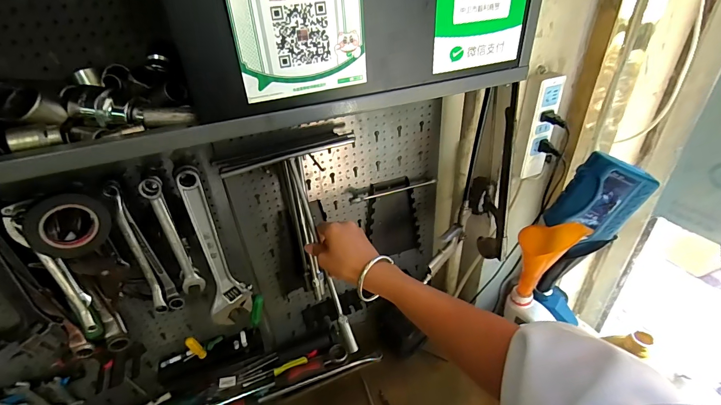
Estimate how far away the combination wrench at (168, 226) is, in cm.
51.6
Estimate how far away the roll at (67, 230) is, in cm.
41.9
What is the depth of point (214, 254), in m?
0.546
